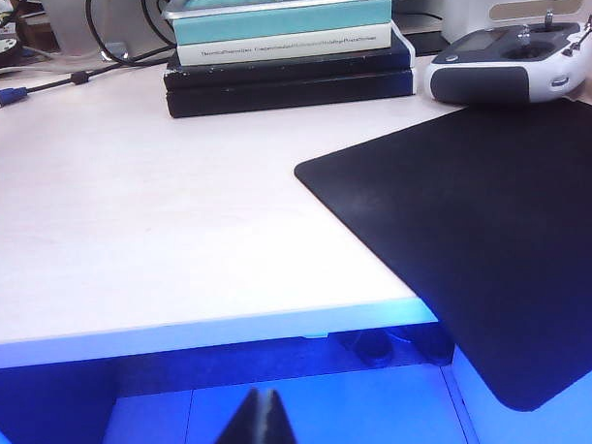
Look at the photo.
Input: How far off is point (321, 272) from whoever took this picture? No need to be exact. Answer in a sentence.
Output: In camera coordinates, point (321, 272) has a depth of 29 centimetres.
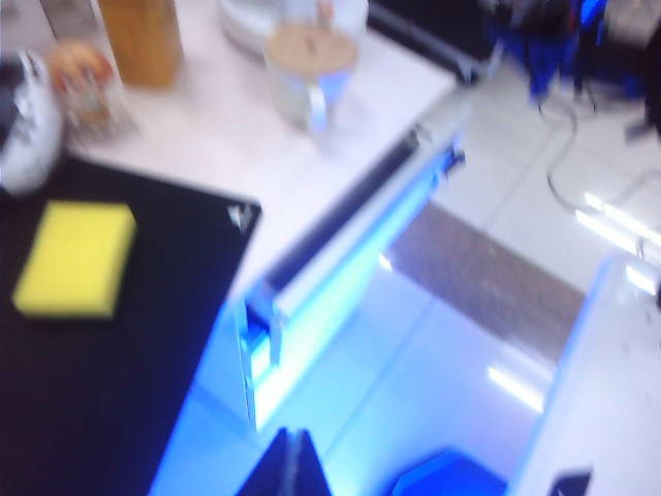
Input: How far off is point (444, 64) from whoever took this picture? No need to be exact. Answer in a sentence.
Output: In camera coordinates, point (444, 64) has a depth of 193 centimetres.
